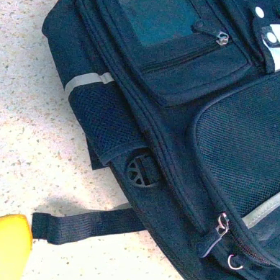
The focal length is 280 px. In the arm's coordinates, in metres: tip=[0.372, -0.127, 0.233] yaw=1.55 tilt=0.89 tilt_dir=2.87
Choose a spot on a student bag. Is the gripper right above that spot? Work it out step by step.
Student bag: pixel (238, 101)
Where the gripper would land: (108, 238)
Offset right in the picture ≈ 0.101 m
Offset up in the picture ≈ 0.120 m
Picture right, in the arm's axes = (cos(yaw), sin(yaw)) = (cos(1.55), sin(1.55)) = (0.021, 1.000)
Picture up, in the arm's axes = (-sin(yaw), cos(yaw)) = (-1.000, 0.021)
Move = offset right * picture right + offset up * picture up = 0.101 * (0.021, 1.000) + 0.120 * (-1.000, 0.021) = (-0.118, 0.104) m
Goal = tip + move = (0.372, -0.127) + (-0.118, 0.104) = (0.254, -0.023) m
Length of the move = sqrt((-0.118)^2 + 0.104^2) = 0.157 m
Lined up (within 0.02 m)? 0.157 >= 0.02, so no
